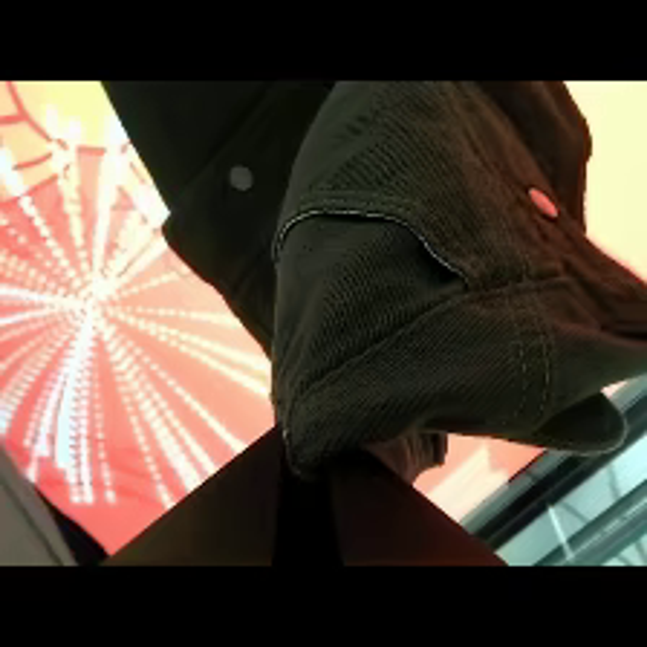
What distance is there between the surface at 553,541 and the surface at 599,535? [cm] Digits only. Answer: 2.9
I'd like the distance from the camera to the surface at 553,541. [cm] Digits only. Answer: 46.4
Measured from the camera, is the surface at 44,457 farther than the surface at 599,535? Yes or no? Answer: Yes.
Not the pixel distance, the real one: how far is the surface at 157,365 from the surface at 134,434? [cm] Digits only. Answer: 6.4
